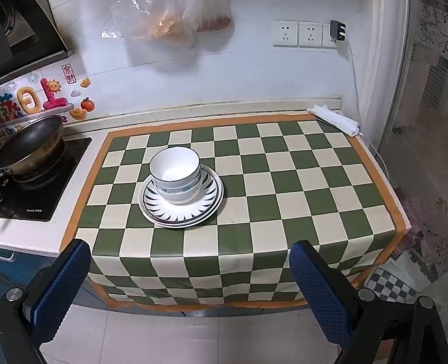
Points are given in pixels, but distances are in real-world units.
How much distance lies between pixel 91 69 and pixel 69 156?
1.057 ft

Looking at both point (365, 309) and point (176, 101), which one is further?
point (176, 101)

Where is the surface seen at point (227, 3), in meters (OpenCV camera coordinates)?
(0.027, -0.515, 0.590)

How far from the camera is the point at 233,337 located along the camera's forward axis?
39.23 inches

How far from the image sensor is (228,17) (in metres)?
0.609

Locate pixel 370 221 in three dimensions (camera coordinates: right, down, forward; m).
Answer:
(0.361, 0.097, 0.525)

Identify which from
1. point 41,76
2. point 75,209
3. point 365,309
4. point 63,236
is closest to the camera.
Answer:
point 365,309

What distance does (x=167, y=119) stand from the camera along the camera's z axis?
867 millimetres

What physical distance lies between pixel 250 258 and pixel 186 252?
0.134m

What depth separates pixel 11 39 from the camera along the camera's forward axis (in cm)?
48.0

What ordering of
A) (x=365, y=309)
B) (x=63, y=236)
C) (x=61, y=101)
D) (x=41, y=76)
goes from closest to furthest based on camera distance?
(x=365, y=309) → (x=63, y=236) → (x=41, y=76) → (x=61, y=101)

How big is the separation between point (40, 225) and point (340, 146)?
0.919 meters

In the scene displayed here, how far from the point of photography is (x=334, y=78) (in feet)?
2.581

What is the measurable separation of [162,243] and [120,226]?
0.119m

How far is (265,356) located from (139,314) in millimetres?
645

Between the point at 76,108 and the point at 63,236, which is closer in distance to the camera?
the point at 63,236

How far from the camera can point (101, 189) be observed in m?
0.644

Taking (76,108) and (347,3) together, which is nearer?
(347,3)

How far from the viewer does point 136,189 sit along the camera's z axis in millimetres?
639

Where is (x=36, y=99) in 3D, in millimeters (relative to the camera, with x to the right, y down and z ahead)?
(-738, -330, 747)

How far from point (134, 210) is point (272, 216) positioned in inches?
13.13

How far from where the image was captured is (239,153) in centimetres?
71.5

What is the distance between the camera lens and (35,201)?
613 mm
